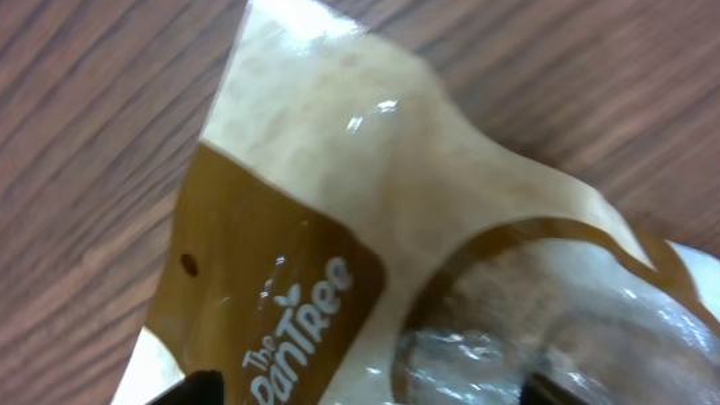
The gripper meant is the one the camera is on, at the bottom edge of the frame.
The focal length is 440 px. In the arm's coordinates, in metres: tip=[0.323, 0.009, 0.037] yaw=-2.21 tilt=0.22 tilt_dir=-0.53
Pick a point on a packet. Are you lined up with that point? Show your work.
Packet: pixel (403, 271)
Spot straight below the gripper: (371, 318)
Gap right in the image ≈ 0.009 m
Gap up in the image ≈ 0.015 m
Image right, in the arm's axes = (cos(yaw), sin(yaw)) = (cos(-2.21), sin(-2.21)) = (-0.597, -0.803)
Image up, in the arm's axes = (-sin(yaw), cos(yaw)) = (0.803, -0.597)
Move = gap right × image right + gap up × image up = 0.009 × (-0.597, -0.803) + 0.015 × (0.803, -0.597) = (0.007, -0.016) m
Goal = tip + move = (0.323, 0.009) + (0.007, -0.016) = (0.330, -0.007) m
Distance to move = √(0.007² + (-0.016)²) = 0.017 m
Lined up (within 0.02 m)? 0.017 < 0.02, so yes
